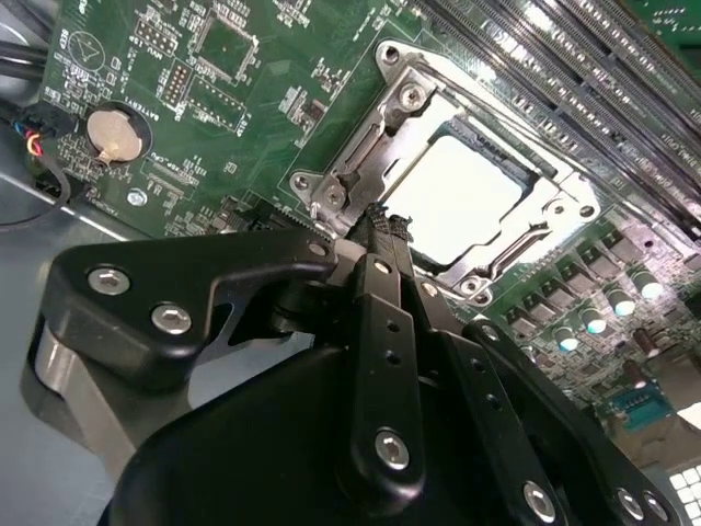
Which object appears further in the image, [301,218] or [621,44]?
[301,218]

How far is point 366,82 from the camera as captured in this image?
0.144 meters

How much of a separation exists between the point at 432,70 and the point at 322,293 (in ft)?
0.266

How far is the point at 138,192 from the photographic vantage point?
0.576 ft

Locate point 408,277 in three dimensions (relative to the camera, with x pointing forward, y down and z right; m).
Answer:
(0.128, 0.005, 0.018)

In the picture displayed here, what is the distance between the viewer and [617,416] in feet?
0.749

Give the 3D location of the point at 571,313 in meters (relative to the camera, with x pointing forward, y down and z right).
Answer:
(0.196, 0.024, 0.101)

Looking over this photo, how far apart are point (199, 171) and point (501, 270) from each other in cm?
12.7

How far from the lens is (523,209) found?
0.159 m

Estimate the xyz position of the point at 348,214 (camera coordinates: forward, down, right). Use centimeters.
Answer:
(16.7, -1.8, 0.0)

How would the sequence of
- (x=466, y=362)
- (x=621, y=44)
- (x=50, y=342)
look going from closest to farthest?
1. (x=50, y=342)
2. (x=466, y=362)
3. (x=621, y=44)

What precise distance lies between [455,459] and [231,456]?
3.9 cm

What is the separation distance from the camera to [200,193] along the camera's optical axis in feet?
0.573

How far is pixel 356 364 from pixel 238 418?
22 millimetres

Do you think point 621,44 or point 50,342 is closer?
point 50,342

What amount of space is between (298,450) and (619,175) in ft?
0.494

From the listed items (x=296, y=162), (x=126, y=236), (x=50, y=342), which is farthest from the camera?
(x=126, y=236)

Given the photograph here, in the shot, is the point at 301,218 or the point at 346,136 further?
the point at 301,218

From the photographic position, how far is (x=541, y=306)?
18.5 cm

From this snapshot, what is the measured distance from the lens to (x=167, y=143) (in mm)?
163

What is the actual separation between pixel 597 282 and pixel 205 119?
0.170m

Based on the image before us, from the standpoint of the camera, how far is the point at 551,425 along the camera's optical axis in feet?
0.309

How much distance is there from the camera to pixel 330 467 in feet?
0.207
